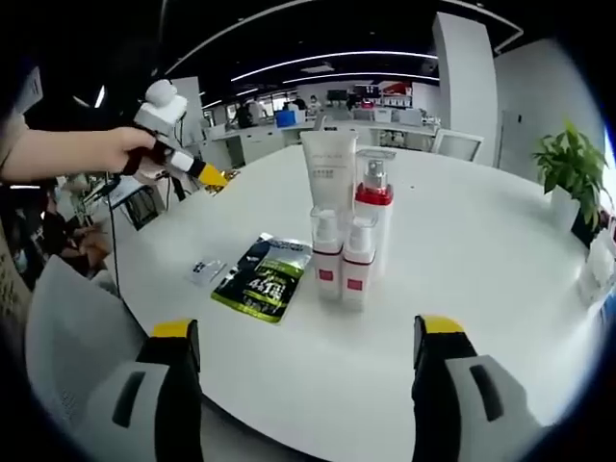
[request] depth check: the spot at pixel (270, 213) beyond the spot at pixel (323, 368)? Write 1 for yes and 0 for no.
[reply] 1
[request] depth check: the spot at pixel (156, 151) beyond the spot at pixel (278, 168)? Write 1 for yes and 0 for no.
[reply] 0
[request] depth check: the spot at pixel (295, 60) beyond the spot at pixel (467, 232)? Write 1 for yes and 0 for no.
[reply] 1
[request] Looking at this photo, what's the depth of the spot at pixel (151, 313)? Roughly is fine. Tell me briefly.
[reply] Close to 23 centimetres.
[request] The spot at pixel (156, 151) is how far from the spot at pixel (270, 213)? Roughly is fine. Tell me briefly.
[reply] 29 centimetres or so.
